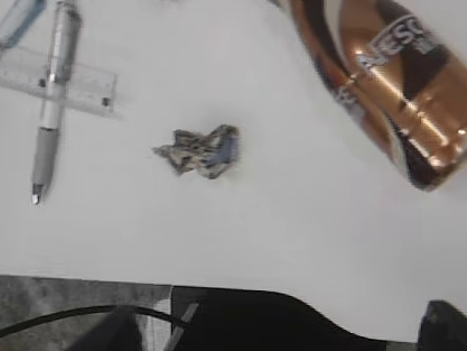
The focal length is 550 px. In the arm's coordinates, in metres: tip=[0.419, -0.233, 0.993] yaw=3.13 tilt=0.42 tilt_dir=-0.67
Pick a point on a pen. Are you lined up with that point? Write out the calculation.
Pen: at (68, 22)
Where the gripper would land: (389, 188)
Offset right in the image ≈ -0.210 m
Offset up in the image ≈ 0.101 m
Image right, in the arm's axes = (cos(yaw), sin(yaw)) = (cos(3.13), sin(3.13)) = (-1.000, 0.012)
Image up, in the arm's axes = (-sin(yaw), cos(yaw)) = (-0.012, -1.000)
Move = offset right * image right + offset up * image up = -0.210 * (-1.000, 0.012) + 0.101 * (-0.012, -1.000) = (0.209, -0.104) m
New position = tip + move = (0.419, -0.233) + (0.209, -0.104) = (0.628, -0.337) m
Distance to move = sqrt(0.209^2 + (-0.104)^2) = 0.233 m
Lined up (within 0.02 m)? 0.233 >= 0.02, so no
